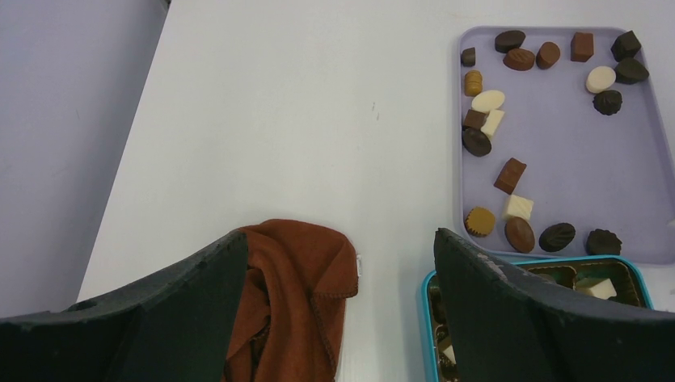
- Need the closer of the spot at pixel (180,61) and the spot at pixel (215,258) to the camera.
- The spot at pixel (215,258)
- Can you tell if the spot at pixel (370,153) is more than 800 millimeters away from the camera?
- Nope
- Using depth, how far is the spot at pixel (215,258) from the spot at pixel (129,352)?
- 45 millimeters
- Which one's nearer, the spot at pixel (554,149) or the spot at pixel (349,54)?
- The spot at pixel (554,149)
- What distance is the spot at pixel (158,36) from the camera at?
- 580 millimeters
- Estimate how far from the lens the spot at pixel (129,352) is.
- 67 millimeters
